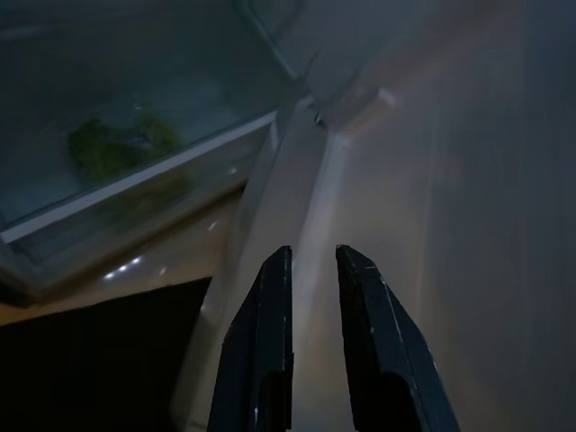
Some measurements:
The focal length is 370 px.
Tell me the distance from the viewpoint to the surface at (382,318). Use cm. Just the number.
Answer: 7.7
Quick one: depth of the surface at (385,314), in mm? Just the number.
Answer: 78
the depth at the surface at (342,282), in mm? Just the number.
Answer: 99
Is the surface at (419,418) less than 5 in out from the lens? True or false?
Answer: True.
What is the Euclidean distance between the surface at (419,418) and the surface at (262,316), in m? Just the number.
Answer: 0.035
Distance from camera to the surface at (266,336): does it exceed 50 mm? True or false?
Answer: True.
